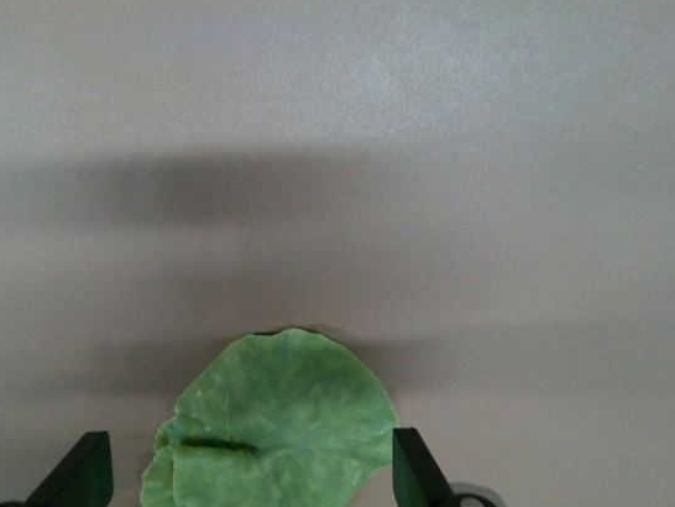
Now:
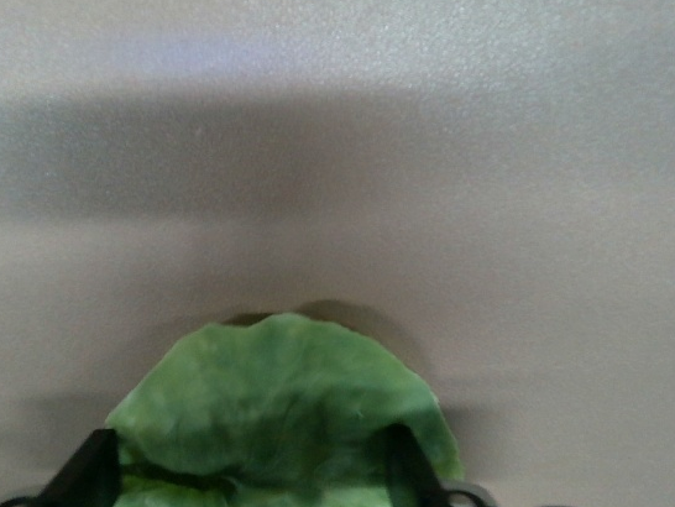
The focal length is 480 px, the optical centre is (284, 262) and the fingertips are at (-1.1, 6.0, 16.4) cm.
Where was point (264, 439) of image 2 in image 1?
[278, 413]
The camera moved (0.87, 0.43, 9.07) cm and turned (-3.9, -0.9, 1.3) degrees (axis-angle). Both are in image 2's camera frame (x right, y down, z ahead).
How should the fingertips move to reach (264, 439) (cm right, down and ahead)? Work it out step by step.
Match in image 1: (278, 413)
Lens distortion: small
Without the rotation = (278, 413) rotated by (3.9, 0.9, -1.3) degrees = (289, 378)
Shift in y = 378 − 439 = -61 px
Pixels from centre = 378 − 262 = 116 px
Depth = (focal length × move down − pixels from centre × move ahead) / shift = (480 × 0.43 − 116 × 9.07) / (-61) = (206.4 − 1052.12) / (-61) = -845.72 / (-61) = 13.9 cm
Right of the camera = (x − centre x) × depth / focal length = (264 − 284) × 13.9 / 480 = -0.6 cm
Down from the camera = (y − centre y) × depth / focal length = (439 − 262) × 13.9 / 480 = 5.1 cm
From the fingertips = (right, down, depth) − fingertips = (-0.6, 5.1, 13.9) − (-1.1, 6.0, 16.4) = (0.5, -0.9, -2.5) cm
Between the fingers? maybe
